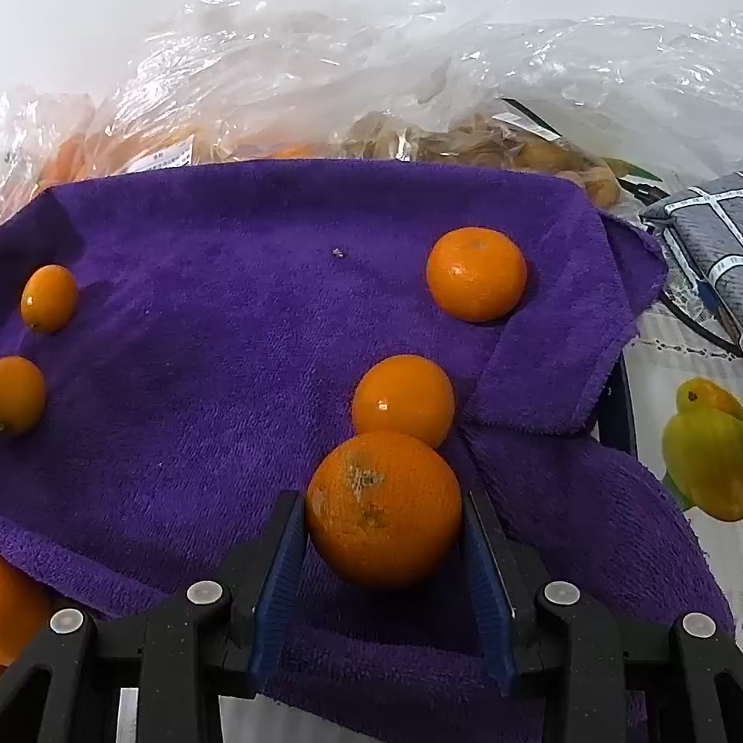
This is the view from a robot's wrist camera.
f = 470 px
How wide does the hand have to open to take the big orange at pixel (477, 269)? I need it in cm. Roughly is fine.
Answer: about 4 cm
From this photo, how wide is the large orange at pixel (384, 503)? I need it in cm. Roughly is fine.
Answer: about 4 cm
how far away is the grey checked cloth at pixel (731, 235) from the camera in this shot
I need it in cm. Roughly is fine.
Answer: about 17 cm
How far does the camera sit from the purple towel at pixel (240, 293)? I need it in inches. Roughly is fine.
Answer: about 8 in
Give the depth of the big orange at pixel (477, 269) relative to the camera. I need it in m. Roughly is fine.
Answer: about 0.17 m
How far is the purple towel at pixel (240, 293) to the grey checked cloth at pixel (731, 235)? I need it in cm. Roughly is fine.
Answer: about 23 cm
